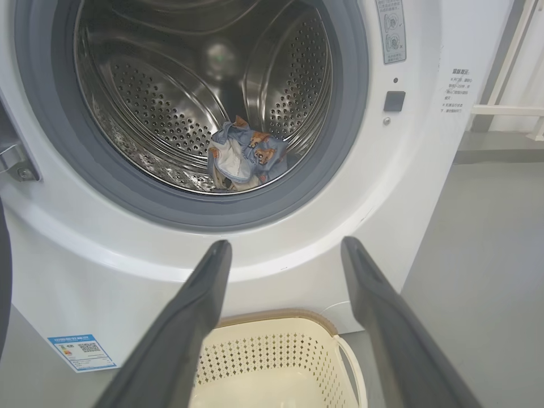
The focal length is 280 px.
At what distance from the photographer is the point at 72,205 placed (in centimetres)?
31.5

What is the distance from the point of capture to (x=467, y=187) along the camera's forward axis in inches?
40.81

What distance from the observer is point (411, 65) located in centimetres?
26.6

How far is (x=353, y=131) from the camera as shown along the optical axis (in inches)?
11.89

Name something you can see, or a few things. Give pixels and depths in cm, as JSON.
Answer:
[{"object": "clothes", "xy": [245, 156], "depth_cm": 45.6}]

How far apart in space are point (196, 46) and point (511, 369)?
33.55 inches

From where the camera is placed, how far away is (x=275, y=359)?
0.484 m

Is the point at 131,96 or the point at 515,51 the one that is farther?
the point at 515,51

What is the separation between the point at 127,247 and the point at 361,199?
0.302 meters

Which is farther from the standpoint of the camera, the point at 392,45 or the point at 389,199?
the point at 389,199

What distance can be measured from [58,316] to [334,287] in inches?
15.53

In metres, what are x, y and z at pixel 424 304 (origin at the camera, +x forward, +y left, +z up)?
(0.589, -0.340, -0.225)

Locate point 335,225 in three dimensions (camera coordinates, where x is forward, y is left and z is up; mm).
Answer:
(374, -87, -30)

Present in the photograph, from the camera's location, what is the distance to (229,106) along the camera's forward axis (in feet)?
1.960

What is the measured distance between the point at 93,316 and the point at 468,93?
55.1cm

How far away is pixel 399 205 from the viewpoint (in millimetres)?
350

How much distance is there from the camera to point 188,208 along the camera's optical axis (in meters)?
0.357

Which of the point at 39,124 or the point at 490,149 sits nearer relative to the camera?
the point at 39,124
